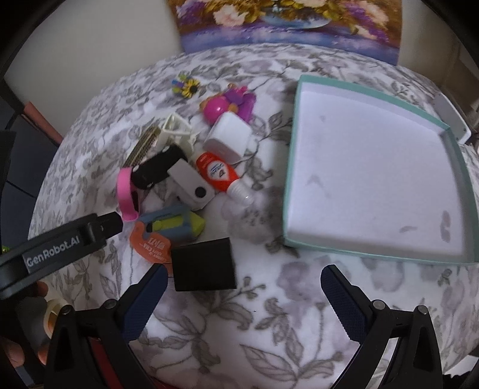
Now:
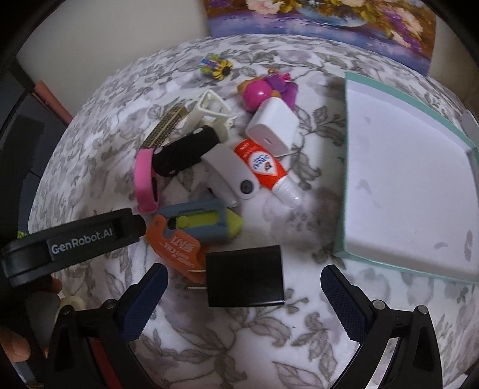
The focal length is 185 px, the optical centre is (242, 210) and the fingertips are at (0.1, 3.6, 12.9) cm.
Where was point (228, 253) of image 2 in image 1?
[188, 245]
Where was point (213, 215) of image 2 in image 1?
[179, 218]
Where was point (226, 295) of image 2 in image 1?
[188, 281]
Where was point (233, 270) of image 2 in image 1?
[192, 259]
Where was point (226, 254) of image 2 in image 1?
[186, 246]
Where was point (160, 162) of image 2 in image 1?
[138, 178]
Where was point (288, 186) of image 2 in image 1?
[239, 188]
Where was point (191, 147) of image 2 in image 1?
[159, 163]
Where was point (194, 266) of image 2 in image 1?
[166, 260]
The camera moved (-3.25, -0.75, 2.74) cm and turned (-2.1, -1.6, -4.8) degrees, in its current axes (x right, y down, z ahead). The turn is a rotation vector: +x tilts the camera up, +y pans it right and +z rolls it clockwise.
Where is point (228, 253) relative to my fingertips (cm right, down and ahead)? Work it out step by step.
Same point in image 1: (188, 245)
Lens distortion: small
Corrected for the turn = (188, 245) rotated by (2.1, 1.6, 4.8) degrees = (191, 233)
Disparity in x = 191 - 228 = -37 px
Pixels from centre = 191 - 242 = -51 px
Depth = (focal length * move right - pixels from centre * move ahead) / disparity = (185 * (-3.25) - (-51) * 2.74) / (-37) = (-601.25 - (-139.74)) / (-37) = -461.51 / (-37) = 12.5 cm
Right of the camera = (x - centre x) * depth / focal length = (228 - 242) * 12.5 / 185 = -0.9 cm
Down from the camera = (y - centre y) * depth / focal length = (253 - 210) * 12.5 / 185 = 2.9 cm
Offset = (right, down, depth) - fingertips = (-0.9, 2.9, 12.5) - (0.1, 3.6, 12.9) = (-1.0, -0.7, -0.4) cm
Is that point where the fingertips would close? yes
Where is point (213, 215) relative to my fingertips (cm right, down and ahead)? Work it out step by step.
Same point in image 1: (179, 218)
Lens distortion: too large to triangulate
Depth by eye: about 14.6 cm
Right of the camera = (x - centre x) * depth / focal length = (213 - 242) * 14.6 / 185 = -2.3 cm
Down from the camera = (y - centre y) * depth / focal length = (215 - 210) * 14.6 / 185 = 0.4 cm
Offset = (right, down, depth) - fingertips = (-2.3, 0.4, 14.6) - (0.1, 3.6, 12.9) = (-2.4, -3.2, 1.7) cm
Is that point where the fingertips would close? no
